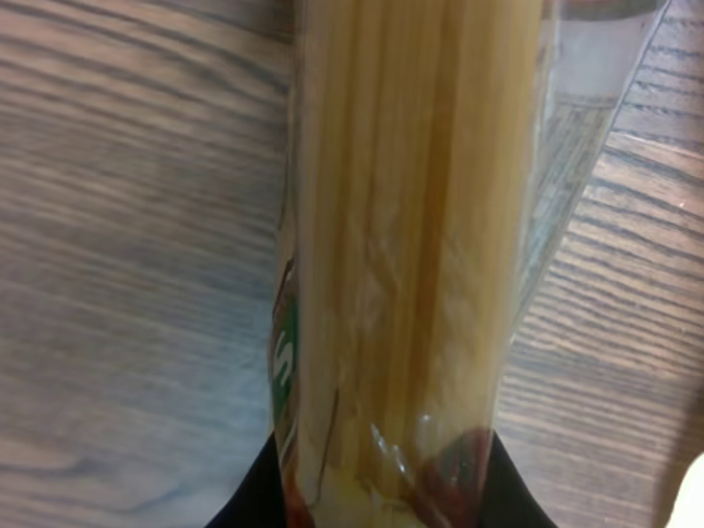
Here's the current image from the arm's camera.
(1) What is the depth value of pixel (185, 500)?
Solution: As far as I can tell, pixel (185, 500) is 192 mm from the camera.
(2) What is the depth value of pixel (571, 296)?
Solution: As far as I can tell, pixel (571, 296) is 157 mm from the camera.
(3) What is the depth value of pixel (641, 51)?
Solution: As far as I can tell, pixel (641, 51) is 134 mm from the camera.
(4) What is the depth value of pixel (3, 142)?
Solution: As far as I can tell, pixel (3, 142) is 155 mm from the camera.
